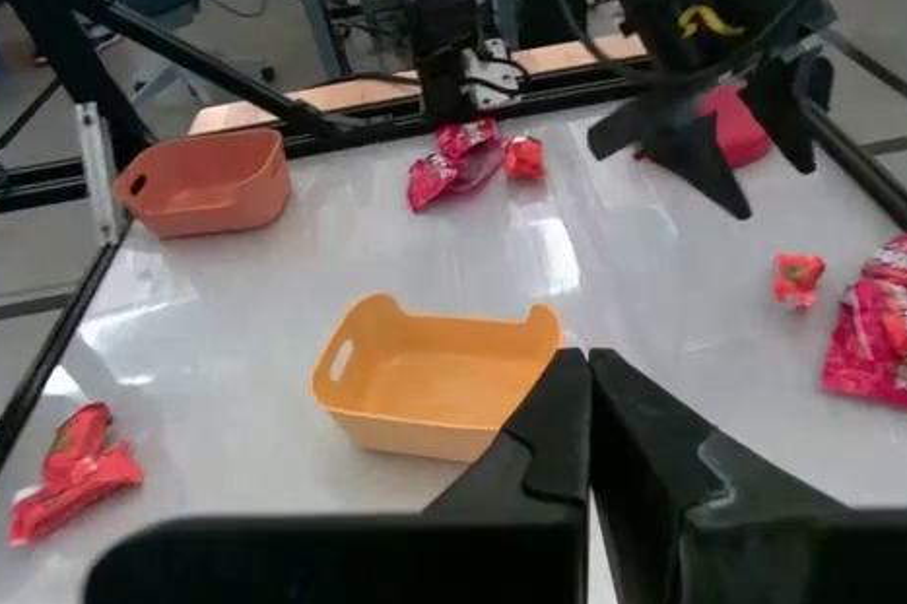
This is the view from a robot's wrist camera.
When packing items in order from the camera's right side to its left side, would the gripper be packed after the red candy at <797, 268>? yes
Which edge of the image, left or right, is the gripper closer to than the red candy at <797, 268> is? left
